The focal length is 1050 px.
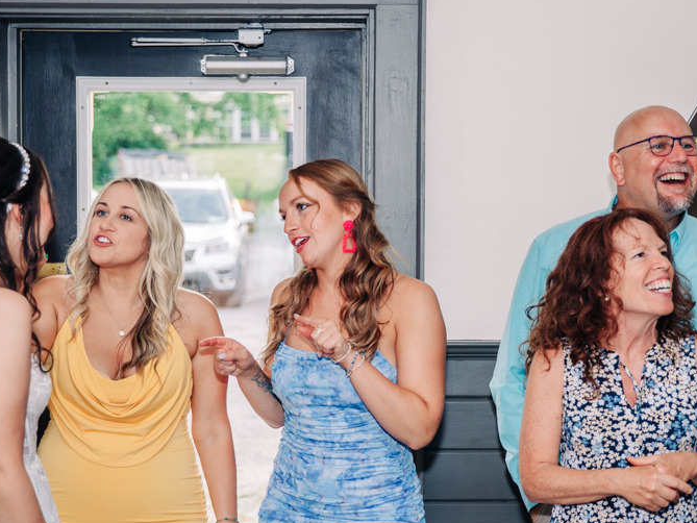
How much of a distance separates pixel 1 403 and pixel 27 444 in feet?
0.88

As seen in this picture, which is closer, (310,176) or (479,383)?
(310,176)

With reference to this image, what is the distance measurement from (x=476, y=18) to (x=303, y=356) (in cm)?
137

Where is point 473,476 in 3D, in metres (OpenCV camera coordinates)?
(0.39, 0.67, 3.23)

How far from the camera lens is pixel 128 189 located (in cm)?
276

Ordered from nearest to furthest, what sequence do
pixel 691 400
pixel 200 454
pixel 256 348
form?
pixel 691 400 → pixel 200 454 → pixel 256 348

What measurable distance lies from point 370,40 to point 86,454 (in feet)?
5.02

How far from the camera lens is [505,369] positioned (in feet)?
9.56

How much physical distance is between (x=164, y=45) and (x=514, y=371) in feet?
5.04

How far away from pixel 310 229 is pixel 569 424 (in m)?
0.78

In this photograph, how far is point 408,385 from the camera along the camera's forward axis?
2.41m

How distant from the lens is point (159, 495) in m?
2.67

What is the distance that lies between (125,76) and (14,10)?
38 centimetres

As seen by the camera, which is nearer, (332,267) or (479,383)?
(332,267)

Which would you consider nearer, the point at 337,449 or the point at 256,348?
the point at 337,449

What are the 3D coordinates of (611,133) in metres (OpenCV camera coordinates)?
(0.82, -0.40, 3.28)

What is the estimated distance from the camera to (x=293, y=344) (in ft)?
8.33

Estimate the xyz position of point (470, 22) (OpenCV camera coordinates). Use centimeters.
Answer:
(38, -74, 329)

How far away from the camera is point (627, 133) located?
2.90m

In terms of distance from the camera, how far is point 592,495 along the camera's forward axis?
7.06 ft

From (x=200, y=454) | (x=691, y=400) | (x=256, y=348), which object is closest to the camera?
(x=691, y=400)

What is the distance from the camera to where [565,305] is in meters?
2.33

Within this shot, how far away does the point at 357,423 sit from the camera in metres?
2.43
